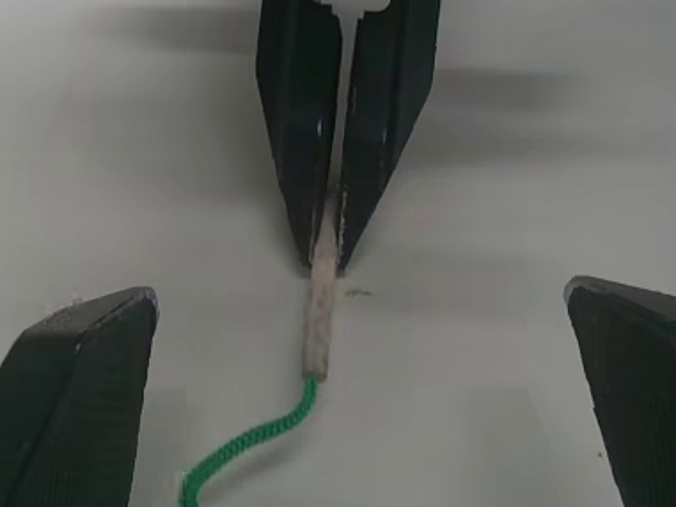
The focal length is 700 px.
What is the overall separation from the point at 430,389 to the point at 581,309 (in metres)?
0.04

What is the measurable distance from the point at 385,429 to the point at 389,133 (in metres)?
0.06

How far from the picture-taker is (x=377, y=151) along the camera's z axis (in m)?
0.13

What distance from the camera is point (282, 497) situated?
122 mm

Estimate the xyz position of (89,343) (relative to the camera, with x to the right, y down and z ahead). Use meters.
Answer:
(-0.027, 0.010, 0.075)

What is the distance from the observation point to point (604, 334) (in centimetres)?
9.2

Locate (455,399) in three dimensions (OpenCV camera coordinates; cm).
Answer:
(2.1, 2.7, 12.9)

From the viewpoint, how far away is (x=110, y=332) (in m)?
0.08

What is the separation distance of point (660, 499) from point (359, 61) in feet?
0.29

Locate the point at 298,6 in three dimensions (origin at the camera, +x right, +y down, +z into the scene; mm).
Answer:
(-8, -48, 135)

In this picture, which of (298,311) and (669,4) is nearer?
(298,311)

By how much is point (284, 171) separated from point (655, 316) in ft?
0.24

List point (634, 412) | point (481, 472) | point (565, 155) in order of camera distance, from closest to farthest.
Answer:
1. point (634, 412)
2. point (481, 472)
3. point (565, 155)

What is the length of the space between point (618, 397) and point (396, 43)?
0.08 meters

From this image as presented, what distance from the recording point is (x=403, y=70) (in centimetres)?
13.2

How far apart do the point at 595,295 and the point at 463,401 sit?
40mm

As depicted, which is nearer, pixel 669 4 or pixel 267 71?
pixel 267 71

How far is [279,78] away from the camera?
0.438ft

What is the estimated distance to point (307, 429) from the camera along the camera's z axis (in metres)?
0.13

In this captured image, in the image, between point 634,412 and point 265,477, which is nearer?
point 634,412

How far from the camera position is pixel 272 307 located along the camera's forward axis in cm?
14.2

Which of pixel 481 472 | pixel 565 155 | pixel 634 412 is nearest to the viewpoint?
pixel 634 412

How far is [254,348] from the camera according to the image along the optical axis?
0.14m
